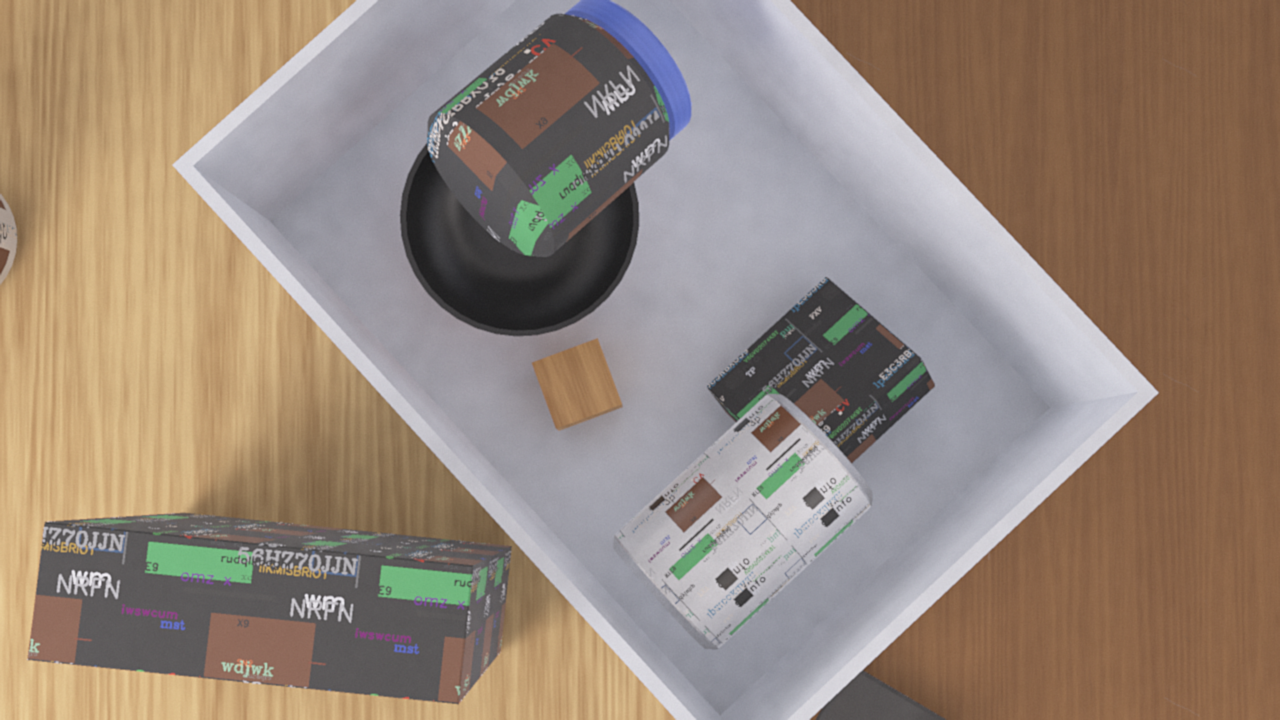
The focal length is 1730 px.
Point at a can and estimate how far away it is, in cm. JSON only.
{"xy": [743, 520], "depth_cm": 80.3}
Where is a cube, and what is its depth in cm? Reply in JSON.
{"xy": [577, 384], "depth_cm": 91.2}
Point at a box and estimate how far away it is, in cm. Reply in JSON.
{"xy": [271, 604], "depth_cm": 72.1}
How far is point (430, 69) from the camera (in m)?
0.950
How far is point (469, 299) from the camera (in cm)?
87.4
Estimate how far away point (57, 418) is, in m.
0.951
